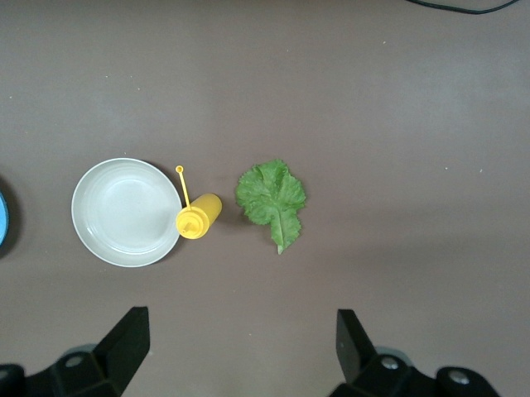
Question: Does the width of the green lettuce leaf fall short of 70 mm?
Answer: no

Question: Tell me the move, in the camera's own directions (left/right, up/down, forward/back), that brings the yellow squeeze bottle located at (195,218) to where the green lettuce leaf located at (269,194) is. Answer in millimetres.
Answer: right: 101 mm, then up: 35 mm, then forward: 129 mm

